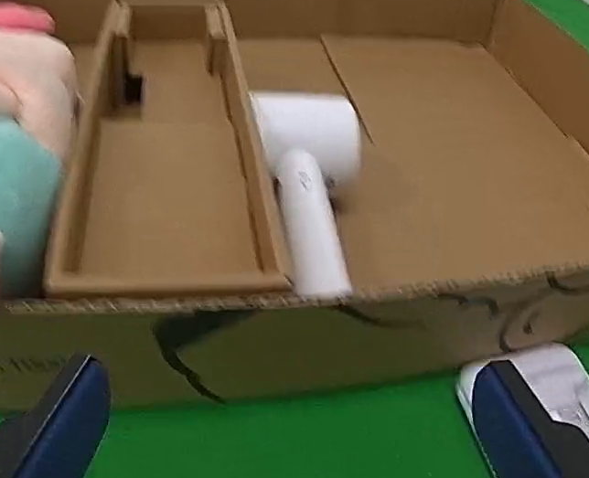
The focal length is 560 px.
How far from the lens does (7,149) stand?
0.177 m

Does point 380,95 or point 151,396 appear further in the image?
point 380,95

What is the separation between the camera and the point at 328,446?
0.203m

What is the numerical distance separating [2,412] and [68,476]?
0.125m

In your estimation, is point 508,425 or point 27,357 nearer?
point 508,425

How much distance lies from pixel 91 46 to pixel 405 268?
0.321 metres

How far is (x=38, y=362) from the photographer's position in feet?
0.541

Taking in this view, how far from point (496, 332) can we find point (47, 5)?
403 millimetres

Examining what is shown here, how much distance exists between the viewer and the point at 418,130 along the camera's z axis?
14.62 inches

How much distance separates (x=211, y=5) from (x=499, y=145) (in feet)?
0.724

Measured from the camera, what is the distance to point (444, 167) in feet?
1.120

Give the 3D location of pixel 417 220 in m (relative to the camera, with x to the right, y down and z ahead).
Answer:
(0.067, -0.010, 0.301)

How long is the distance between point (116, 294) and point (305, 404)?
3.64 inches

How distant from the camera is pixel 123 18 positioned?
31.9 cm

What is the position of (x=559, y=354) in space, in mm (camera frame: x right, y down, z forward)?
(118, 53, 228)

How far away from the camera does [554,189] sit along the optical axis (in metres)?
0.337

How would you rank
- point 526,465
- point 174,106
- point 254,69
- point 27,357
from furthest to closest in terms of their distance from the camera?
point 254,69 → point 174,106 → point 27,357 → point 526,465

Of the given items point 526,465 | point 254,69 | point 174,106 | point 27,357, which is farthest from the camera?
point 254,69

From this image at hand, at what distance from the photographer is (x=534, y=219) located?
31.1 centimetres

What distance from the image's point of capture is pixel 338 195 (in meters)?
0.310

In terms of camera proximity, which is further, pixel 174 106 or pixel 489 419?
pixel 174 106

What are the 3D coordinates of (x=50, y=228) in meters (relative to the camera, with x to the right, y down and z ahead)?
(-0.086, -0.003, 0.185)

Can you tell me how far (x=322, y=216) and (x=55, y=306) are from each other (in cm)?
12.7
